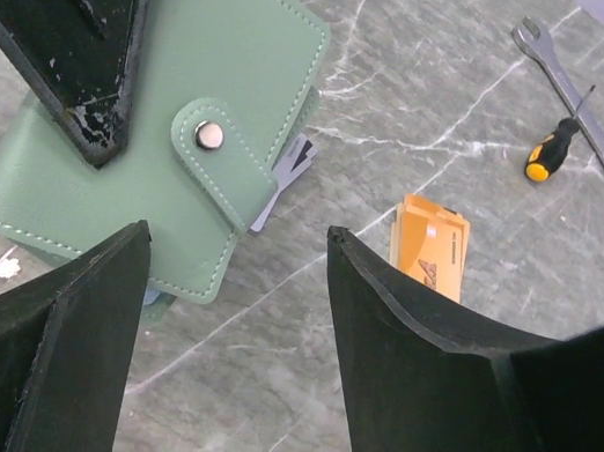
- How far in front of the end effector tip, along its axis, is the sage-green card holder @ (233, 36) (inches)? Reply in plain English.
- The fingertips would draw even with the sage-green card holder @ (233, 36) after a forward move of 2.1 in.
